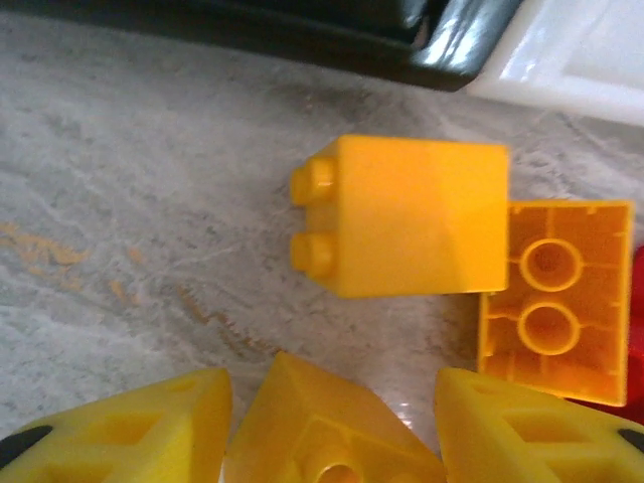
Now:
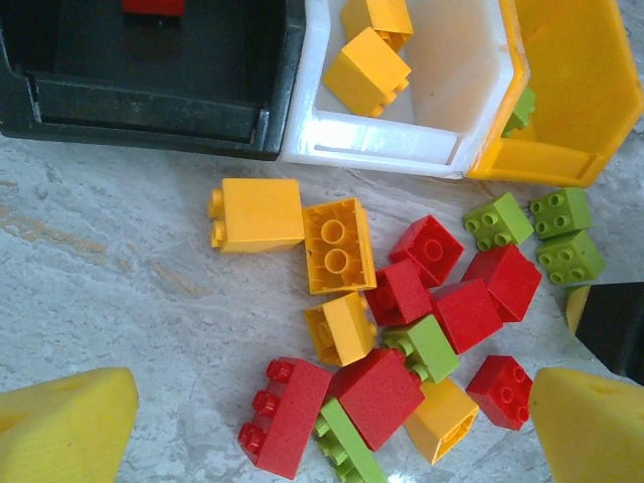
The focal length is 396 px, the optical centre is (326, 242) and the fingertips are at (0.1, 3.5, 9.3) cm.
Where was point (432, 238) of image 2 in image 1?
out of view
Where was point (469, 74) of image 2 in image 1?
out of view
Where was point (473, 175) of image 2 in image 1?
out of view
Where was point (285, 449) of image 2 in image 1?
out of view
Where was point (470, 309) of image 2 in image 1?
out of view
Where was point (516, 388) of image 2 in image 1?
out of view
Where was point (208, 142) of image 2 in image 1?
[320, 34]
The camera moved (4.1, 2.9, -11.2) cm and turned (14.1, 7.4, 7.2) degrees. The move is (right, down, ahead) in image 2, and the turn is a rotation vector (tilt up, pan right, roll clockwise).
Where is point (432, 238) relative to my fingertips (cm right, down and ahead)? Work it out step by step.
Same point in image 1: out of view, so can't triangulate
Estimated depth ≈ 24.0 cm
Right of the camera = (x − centre x) × depth ÷ focal length = (432 − 326) × 24.0 ÷ 396 = 6.4 cm
Down from the camera = (y − centre y) × depth ÷ focal length = (238 − 242) × 24.0 ÷ 396 = -0.2 cm
Offset = (right, down, depth) − fingertips = (6.4, -0.2, 24.0) − (0.1, 3.5, 9.3) = (6.3, -3.7, 14.7) cm
Between the fingers? no
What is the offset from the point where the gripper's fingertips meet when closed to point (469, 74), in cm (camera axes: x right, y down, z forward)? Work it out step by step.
Same point in image 1: out of view, so can't triangulate
Estimated depth ≈ 23.4 cm
Right of the camera = (x − centre x) × depth ÷ focal length = (469 − 326) × 23.4 ÷ 396 = 8.4 cm
Down from the camera = (y − centre y) × depth ÷ focal length = (74 − 242) × 23.4 ÷ 396 = -9.9 cm
Offset = (right, down, depth) − fingertips = (8.4, -9.9, 23.4) − (0.1, 3.5, 9.3) = (8.3, -13.4, 14.1) cm
Between the fingers? no
